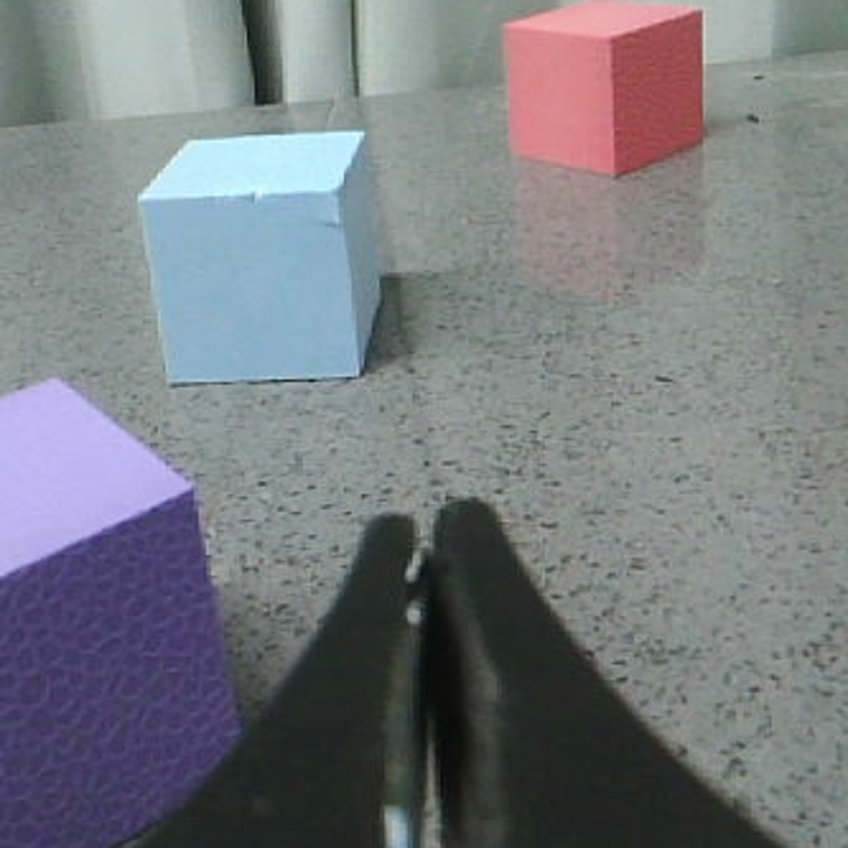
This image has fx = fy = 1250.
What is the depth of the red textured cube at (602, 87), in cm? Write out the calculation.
True size ≈ 8.3 cm
Endpoints: (510, 87), (701, 87)
Size in pixels = 701 - 510 = 191 px
Depth = focal length × true size / size in pixels = 1250 × 8.3 / 191 = 54.3 cm
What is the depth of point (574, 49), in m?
0.524
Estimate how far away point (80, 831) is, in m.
0.216
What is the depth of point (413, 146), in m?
0.600
